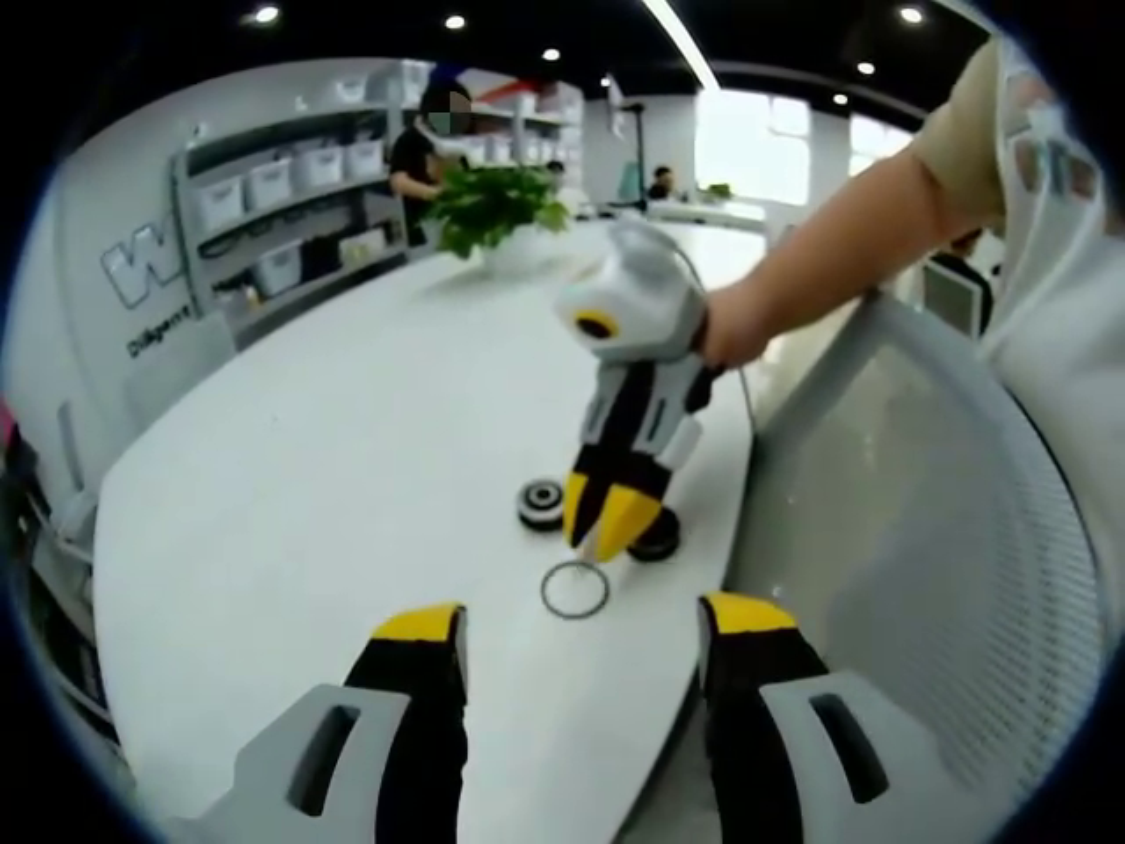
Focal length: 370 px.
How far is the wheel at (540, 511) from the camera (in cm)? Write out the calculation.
True size: about 3.9 cm
Edge pixels: (540, 480), (540, 531)
Apparent size = 531 - 480 = 51 px
Depth = focal length * true size / apparent size = 370 * 3.9 / 51 = 28.3 cm
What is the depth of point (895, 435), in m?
0.19
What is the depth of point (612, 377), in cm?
25.6
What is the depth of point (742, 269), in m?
0.87
